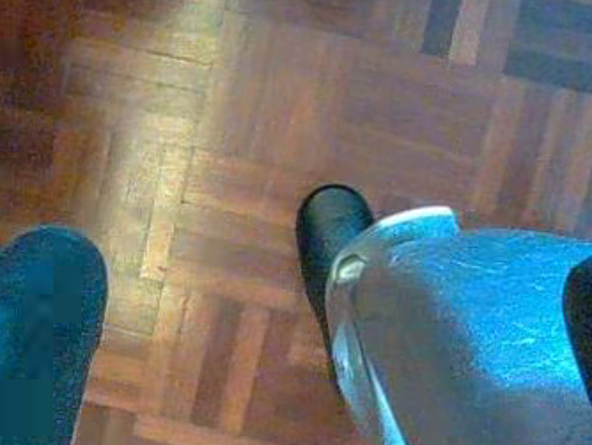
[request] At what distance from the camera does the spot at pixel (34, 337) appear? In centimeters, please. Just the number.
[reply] 7.0
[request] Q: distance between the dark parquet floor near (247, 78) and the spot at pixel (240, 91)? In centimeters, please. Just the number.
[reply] 1.2
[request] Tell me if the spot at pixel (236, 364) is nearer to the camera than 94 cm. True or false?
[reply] true
